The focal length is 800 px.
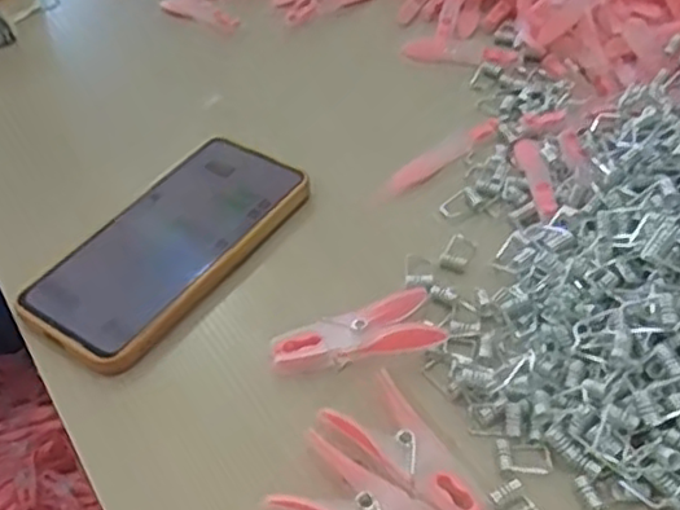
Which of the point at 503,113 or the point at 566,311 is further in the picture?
the point at 503,113

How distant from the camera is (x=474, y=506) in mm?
308

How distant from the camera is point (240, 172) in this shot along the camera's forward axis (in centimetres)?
44.2

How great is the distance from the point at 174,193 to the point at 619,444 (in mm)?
260

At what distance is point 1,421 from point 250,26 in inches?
24.43

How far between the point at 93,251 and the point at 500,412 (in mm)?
216

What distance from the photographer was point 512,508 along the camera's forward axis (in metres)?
0.31

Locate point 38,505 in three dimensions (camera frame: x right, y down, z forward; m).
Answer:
(-0.325, 0.270, 0.848)

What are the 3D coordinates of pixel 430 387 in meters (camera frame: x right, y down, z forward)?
(0.041, 0.060, 0.357)

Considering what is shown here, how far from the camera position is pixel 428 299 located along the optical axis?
38.7 cm

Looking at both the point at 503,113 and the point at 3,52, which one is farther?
the point at 3,52

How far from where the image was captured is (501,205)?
1.415 ft

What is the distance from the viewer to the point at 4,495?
857 mm

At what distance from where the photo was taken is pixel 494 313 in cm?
37.6

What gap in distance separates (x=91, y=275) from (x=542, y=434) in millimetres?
225

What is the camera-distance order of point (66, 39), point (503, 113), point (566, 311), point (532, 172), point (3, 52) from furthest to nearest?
point (66, 39) > point (3, 52) > point (503, 113) > point (532, 172) > point (566, 311)

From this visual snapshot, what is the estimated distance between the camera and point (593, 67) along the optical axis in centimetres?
49.8

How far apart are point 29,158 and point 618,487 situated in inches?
20.32

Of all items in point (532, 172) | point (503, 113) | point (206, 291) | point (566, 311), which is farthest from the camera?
point (503, 113)

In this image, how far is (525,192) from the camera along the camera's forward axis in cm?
43.4

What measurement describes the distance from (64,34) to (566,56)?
38.4 cm

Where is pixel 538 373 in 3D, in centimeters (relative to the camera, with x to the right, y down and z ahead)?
(8.6, 5.1, 34.4)

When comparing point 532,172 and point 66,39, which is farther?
point 66,39
